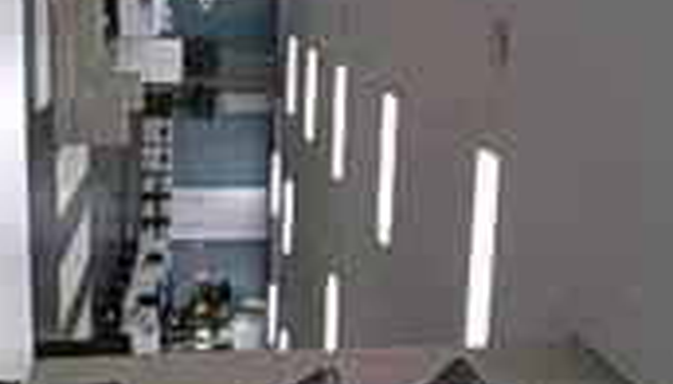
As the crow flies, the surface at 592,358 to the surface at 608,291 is twenty-eight centimetres.
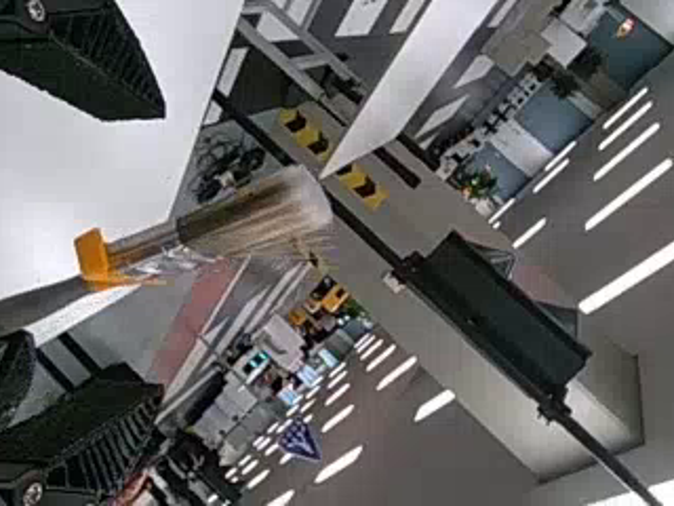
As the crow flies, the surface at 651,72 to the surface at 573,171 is three hundred eighty-six centimetres.
